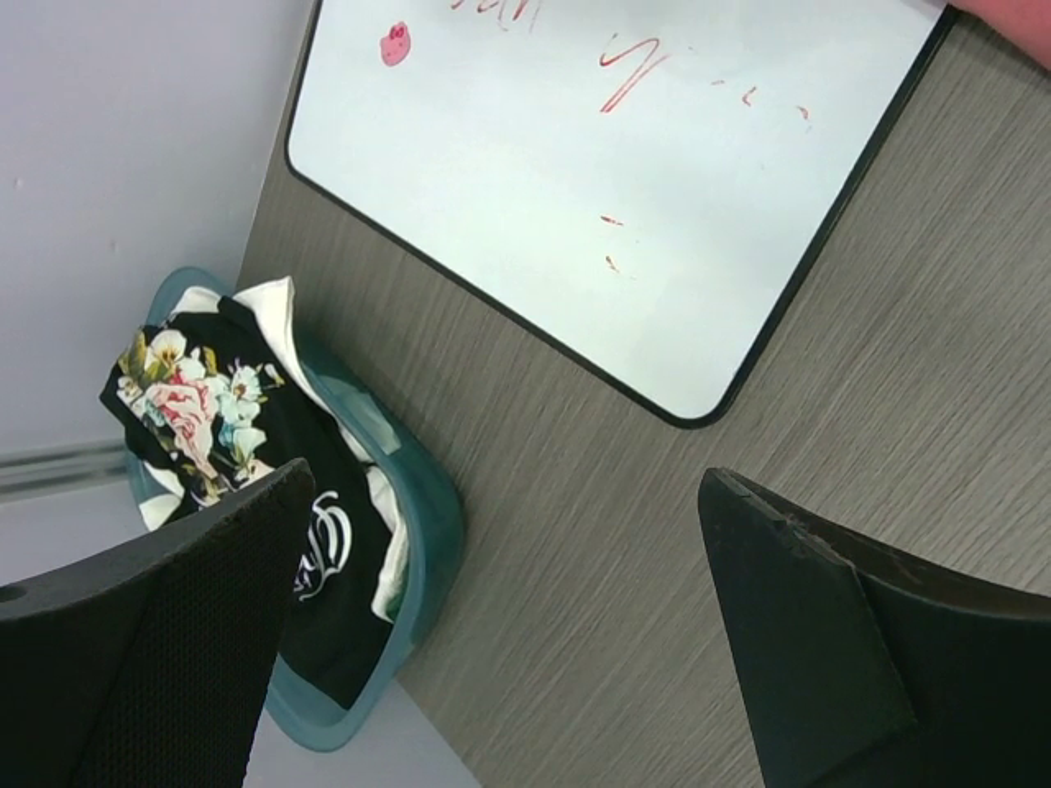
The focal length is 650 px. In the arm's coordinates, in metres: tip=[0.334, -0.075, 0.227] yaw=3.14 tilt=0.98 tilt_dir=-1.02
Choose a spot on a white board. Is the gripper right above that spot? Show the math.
White board: pixel (636, 201)
Spot straight below the gripper: (781, 404)
Gap right in the image: about -0.078 m
Gap up in the image: about 0.107 m
Image right, in the arm's axes = (cos(yaw), sin(yaw)) = (cos(3.14), sin(3.14)) = (-1.000, 0.002)
Image up, in the arm's axes = (-sin(yaw), cos(yaw)) = (-0.002, -1.000)
Move = gap right * image right + gap up * image up = -0.078 * (-1.000, 0.002) + 0.107 * (-0.002, -1.000) = (0.078, -0.107) m
New position = tip + move = (0.334, -0.075) + (0.078, -0.107) = (0.412, -0.182) m
Length of the move = sqrt(0.078^2 + (-0.107)^2) = 0.132 m
Lined up (within 0.02 m)? 0.132 >= 0.02, so no
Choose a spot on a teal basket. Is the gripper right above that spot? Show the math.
Teal basket: pixel (307, 714)
Spot straight below the gripper: (781, 404)
Gap right in the image: about -0.300 m
Gap up in the image: about -0.236 m
Image right, in the arm's axes = (cos(yaw), sin(yaw)) = (cos(3.14), sin(3.14)) = (-1.000, 0.002)
Image up, in the arm's axes = (-sin(yaw), cos(yaw)) = (-0.002, -1.000)
Move = gap right * image right + gap up * image up = -0.300 * (-1.000, 0.002) + (-0.236) * (-0.002, -1.000) = (0.300, 0.235) m
New position = tip + move = (0.334, -0.075) + (0.300, 0.235) = (0.634, 0.160) m
Length of the move = sqrt(0.300^2 + 0.235^2) = 0.381 m
Lined up (within 0.02 m)? 0.381 >= 0.02, so no
